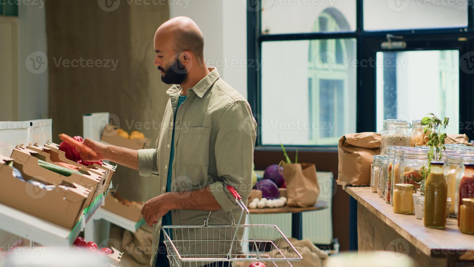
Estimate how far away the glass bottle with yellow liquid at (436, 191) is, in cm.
388.2
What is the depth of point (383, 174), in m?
4.335
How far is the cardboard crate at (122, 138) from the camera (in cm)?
533.7
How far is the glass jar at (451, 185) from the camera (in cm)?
399.2
